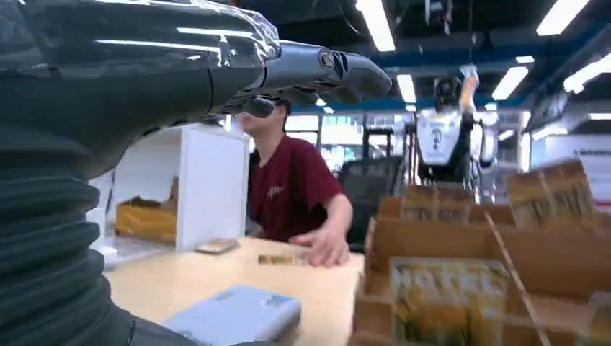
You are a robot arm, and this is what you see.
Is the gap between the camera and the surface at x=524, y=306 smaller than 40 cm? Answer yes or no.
Yes
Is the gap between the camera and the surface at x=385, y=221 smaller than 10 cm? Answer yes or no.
No
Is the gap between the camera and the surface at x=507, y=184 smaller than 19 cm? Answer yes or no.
No
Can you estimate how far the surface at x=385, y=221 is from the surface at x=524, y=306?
About 12 cm
